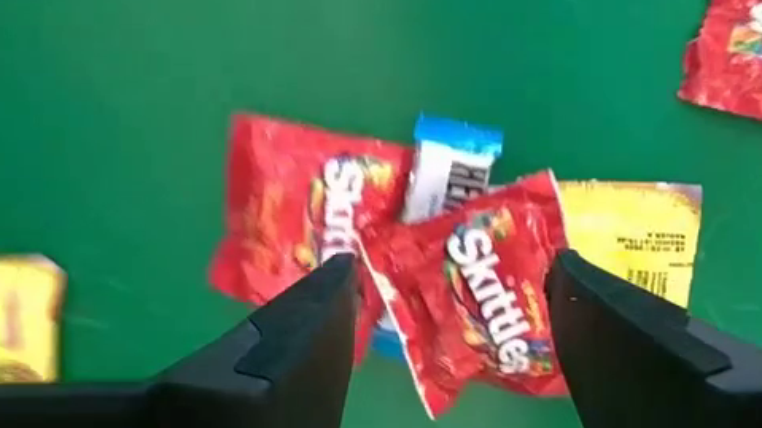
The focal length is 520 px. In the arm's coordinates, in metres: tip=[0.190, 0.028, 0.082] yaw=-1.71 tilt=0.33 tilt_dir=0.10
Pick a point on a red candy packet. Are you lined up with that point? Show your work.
Red candy packet: at (460, 263)
Where the gripper would land: (456, 230)
Offset right in the picture ≈ 0.002 m
Offset up in the picture ≈ -0.011 m
Picture right, in the arm's axes = (cos(yaw), sin(yaw)) = (cos(-1.71), sin(-1.71)) = (-0.139, -0.990)
Picture up, in the arm's axes = (-sin(yaw), cos(yaw)) = (0.990, -0.139)
Move = offset right × picture right + offset up × picture up = 0.002 × (-0.139, -0.990) + (-0.011) × (0.990, -0.139) = (-0.011, 0.000) m
New position = tip + move = (0.190, 0.028) + (-0.011, 0.000) = (0.179, 0.028) m
Length of the move = √((-0.011)² + 0.000²) = 0.011 m
Lined up (within 0.02 m)? 0.011 < 0.02, so yes
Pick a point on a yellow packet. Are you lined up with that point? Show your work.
Yellow packet: at (630, 218)
Where the gripper would land: (456, 230)
Offset right in the picture ≈ 0.065 m
Offset up in the picture ≈ 0.003 m
Picture right, in the arm's axes = (cos(yaw), sin(yaw)) = (cos(-1.71), sin(-1.71)) = (-0.139, -0.990)
Picture up, in the arm's axes = (-sin(yaw), cos(yaw)) = (0.990, -0.139)
Move = offset right × picture right + offset up × picture up = 0.065 × (-0.139, -0.990) + 0.003 × (0.990, -0.139) = (-0.006, -0.065) m
New position = tip + move = (0.190, 0.028) + (-0.006, -0.065) = (0.184, -0.037) m
Length of the move = √((-0.006)² + (-0.065)²) = 0.065 m
Lined up (within 0.02 m)? 0.065 ≥ 0.02, so no
